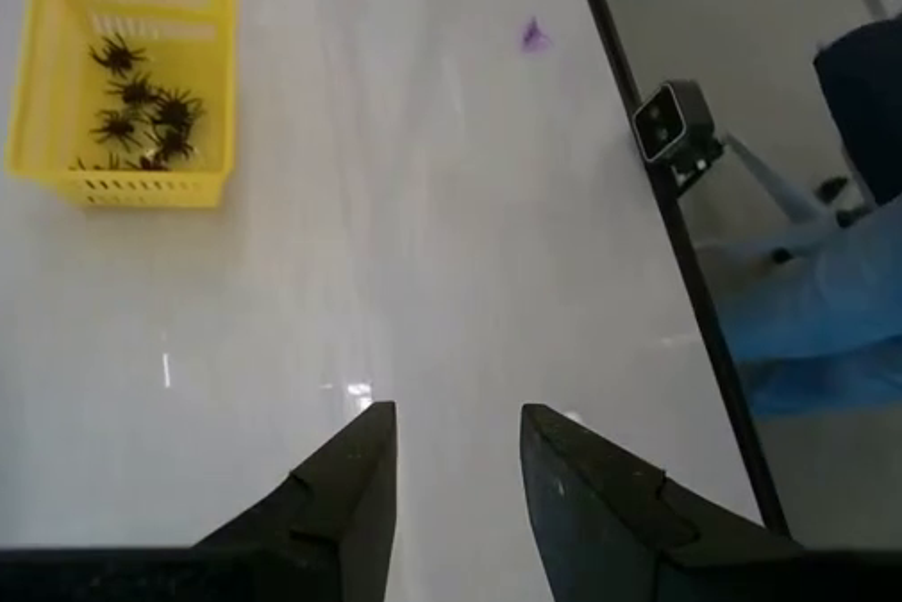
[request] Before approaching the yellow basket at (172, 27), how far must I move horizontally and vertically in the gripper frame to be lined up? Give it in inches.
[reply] left 6.7, then up 4.4
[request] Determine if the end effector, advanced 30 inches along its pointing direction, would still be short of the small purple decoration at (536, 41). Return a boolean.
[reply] false
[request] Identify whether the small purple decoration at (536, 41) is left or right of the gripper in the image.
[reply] right
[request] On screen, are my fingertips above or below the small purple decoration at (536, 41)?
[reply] below
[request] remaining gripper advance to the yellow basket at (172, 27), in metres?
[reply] 0.330
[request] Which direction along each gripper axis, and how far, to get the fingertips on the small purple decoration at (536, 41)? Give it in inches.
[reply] right 3.6, then up 4.5, then forward 16.3
